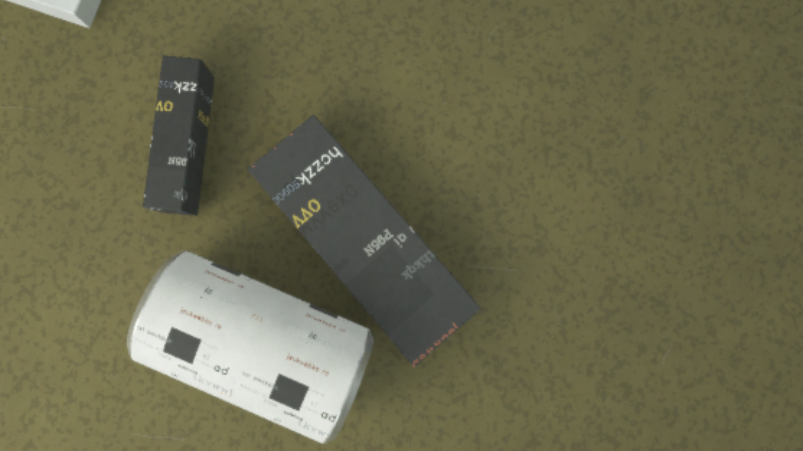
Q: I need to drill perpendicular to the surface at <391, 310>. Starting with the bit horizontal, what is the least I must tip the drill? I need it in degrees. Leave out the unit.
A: 90
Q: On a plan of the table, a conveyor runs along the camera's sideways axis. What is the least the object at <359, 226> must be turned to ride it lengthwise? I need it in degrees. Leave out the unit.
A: 49
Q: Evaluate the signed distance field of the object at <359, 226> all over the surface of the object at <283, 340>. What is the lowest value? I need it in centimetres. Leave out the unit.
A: 0.6
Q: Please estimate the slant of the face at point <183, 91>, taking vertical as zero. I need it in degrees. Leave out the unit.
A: 90
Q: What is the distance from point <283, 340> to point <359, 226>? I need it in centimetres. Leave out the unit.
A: 8.1
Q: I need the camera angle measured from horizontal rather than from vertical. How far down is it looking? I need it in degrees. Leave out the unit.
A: 84
